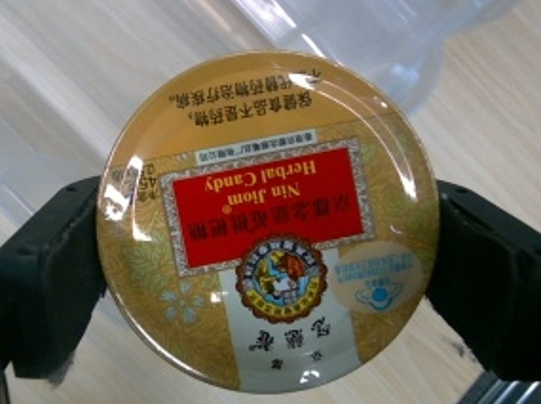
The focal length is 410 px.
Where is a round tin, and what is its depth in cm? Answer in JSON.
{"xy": [268, 200], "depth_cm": 7.0}
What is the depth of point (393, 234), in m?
0.072
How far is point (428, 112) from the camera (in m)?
0.287
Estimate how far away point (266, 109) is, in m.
0.070
